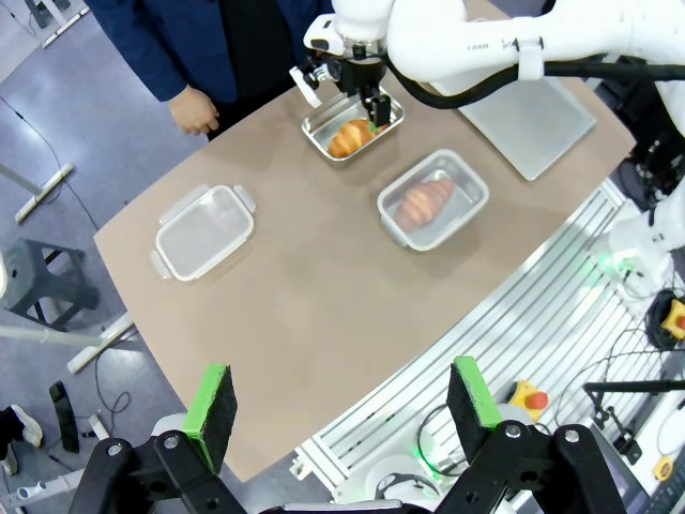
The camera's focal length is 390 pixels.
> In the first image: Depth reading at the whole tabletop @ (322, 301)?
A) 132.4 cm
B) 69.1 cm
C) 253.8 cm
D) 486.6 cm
B
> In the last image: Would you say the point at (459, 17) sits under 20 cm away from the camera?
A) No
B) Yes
A
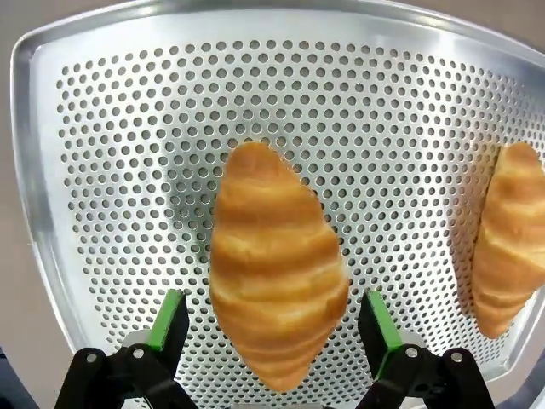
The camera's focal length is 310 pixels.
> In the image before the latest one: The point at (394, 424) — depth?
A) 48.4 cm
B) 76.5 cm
B
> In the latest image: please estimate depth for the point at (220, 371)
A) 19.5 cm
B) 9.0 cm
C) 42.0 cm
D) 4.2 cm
A
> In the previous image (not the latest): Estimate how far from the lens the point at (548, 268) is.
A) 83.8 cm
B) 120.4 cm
A
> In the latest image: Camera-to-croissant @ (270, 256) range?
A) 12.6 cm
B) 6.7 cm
A
